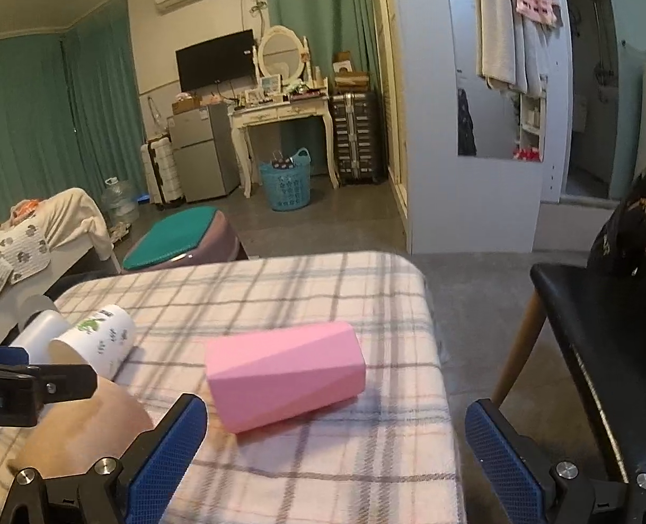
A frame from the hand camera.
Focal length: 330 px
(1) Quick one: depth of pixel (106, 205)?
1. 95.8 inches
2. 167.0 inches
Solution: 1.
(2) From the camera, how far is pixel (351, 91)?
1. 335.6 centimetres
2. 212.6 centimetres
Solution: 2.
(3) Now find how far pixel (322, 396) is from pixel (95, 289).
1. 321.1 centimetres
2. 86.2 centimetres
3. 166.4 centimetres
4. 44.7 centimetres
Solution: 4.
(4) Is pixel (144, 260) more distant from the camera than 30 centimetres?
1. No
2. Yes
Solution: 2.
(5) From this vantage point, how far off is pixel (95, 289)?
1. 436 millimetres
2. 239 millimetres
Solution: 1.
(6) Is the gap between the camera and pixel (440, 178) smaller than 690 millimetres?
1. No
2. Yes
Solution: 1.
